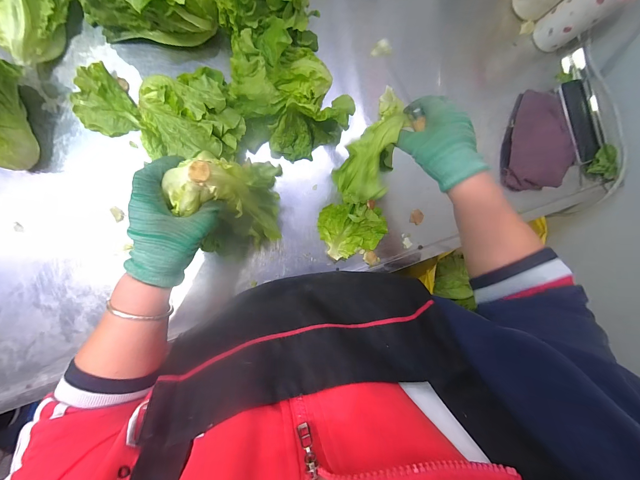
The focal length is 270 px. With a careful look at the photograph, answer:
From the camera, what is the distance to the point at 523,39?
561mm

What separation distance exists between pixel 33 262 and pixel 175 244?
309 mm

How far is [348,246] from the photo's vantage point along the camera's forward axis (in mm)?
465

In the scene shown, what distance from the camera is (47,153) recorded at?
1.329ft

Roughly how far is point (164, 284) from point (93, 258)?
9.04 inches

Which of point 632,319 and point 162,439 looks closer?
point 162,439

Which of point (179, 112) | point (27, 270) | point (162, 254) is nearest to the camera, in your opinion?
point (162, 254)

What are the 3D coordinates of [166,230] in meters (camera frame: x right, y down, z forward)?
(-0.152, -0.010, 0.269)

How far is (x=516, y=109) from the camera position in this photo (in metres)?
0.532

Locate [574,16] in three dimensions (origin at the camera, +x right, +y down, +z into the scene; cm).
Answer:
(43.0, -37.8, 45.9)

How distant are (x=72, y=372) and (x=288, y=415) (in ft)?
0.754

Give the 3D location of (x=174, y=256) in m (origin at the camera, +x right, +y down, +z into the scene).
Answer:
(-0.147, 0.017, 0.274)

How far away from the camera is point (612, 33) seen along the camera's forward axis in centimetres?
51.7

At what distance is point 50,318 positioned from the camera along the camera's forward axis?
0.406 metres

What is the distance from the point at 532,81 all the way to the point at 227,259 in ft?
2.326

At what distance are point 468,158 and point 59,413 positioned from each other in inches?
18.83

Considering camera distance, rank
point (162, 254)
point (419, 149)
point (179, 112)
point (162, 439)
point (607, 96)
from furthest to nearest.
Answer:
point (607, 96)
point (179, 112)
point (419, 149)
point (162, 254)
point (162, 439)

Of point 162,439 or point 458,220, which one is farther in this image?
point 458,220

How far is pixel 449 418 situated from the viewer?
0.181 metres

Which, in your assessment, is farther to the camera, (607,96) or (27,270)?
(607,96)

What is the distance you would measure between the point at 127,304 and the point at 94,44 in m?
0.416

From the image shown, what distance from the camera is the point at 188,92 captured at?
1.228ft

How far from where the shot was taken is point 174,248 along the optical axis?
0.272 metres
